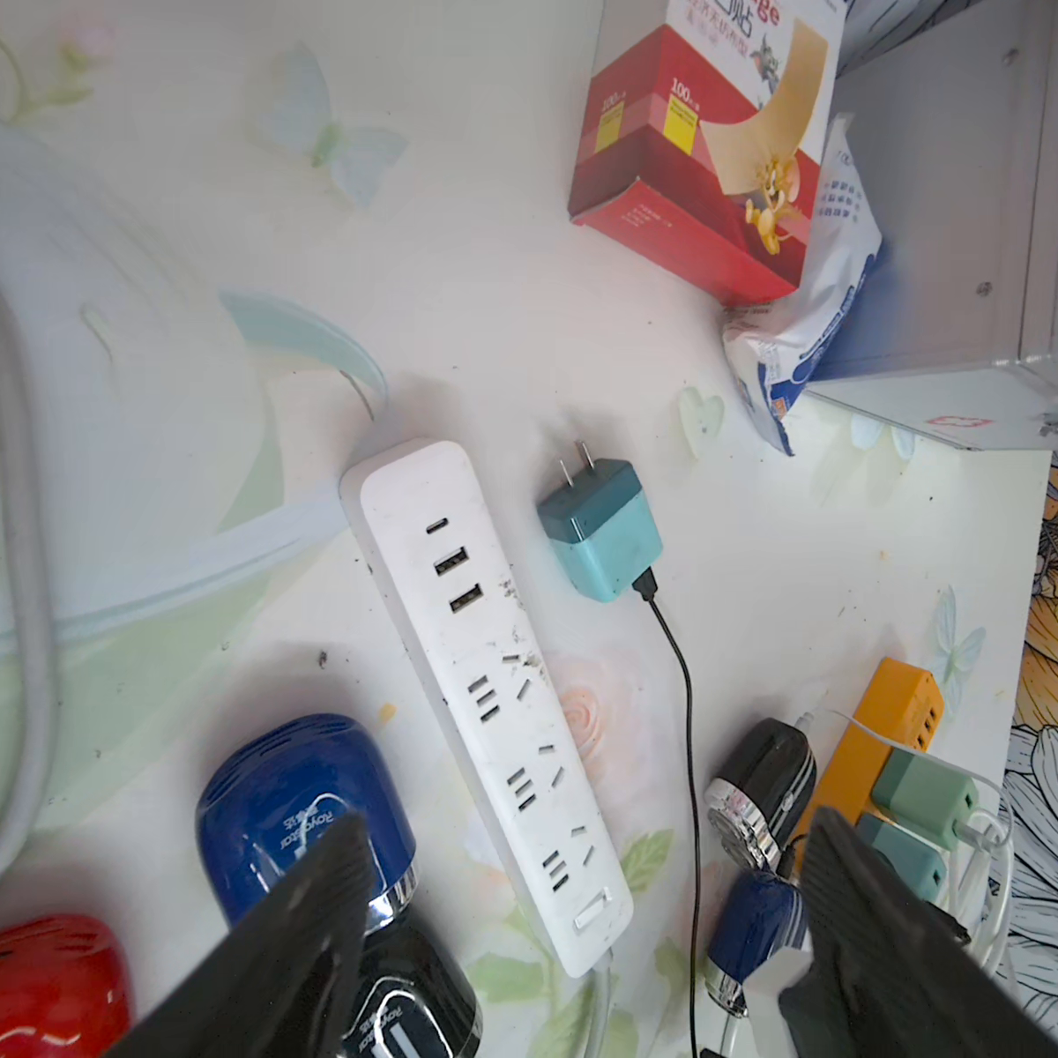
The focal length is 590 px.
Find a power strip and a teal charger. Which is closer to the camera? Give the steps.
Power strip: at (414, 501), depth: about 19.8 cm
Teal charger: at (597, 519), depth: about 24.0 cm
Depths: 19.8 < 24.0
Answer: power strip
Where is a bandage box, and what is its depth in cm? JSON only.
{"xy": [714, 75], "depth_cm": 23.5}
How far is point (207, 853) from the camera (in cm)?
17.4
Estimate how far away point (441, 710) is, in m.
0.222
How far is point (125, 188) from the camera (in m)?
0.168
